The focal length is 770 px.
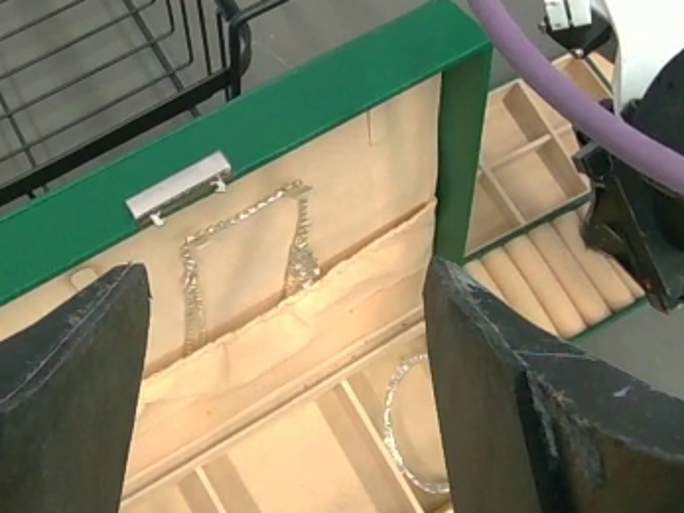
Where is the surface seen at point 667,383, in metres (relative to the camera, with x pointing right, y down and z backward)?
(0.181, 0.070, -0.454)

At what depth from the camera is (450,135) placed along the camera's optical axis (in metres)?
0.311

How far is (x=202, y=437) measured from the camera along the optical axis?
362mm

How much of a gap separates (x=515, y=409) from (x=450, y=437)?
0.040 m

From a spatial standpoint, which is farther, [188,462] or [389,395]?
[389,395]

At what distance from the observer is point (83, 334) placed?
0.342 ft

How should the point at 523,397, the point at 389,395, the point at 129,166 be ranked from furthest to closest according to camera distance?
the point at 389,395
the point at 129,166
the point at 523,397

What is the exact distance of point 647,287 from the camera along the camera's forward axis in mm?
373

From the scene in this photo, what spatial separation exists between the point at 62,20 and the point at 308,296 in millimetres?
280

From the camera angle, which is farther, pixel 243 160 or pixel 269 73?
pixel 269 73

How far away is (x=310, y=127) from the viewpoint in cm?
24.1

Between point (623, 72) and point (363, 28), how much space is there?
0.233 meters

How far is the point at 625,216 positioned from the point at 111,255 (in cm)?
22.3

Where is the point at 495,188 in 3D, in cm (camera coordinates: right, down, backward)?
(9.0, -4.1, -45.9)

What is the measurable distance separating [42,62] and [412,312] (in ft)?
0.939

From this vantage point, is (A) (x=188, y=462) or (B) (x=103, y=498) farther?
(A) (x=188, y=462)

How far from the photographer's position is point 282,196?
287 millimetres

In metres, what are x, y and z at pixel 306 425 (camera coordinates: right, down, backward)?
(-0.020, 0.090, -0.423)

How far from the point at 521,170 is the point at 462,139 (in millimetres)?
185

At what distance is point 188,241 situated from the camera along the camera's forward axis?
274 mm

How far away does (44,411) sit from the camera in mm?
86

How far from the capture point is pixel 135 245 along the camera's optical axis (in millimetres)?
257

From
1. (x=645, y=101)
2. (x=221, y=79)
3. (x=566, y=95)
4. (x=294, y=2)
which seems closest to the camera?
(x=566, y=95)
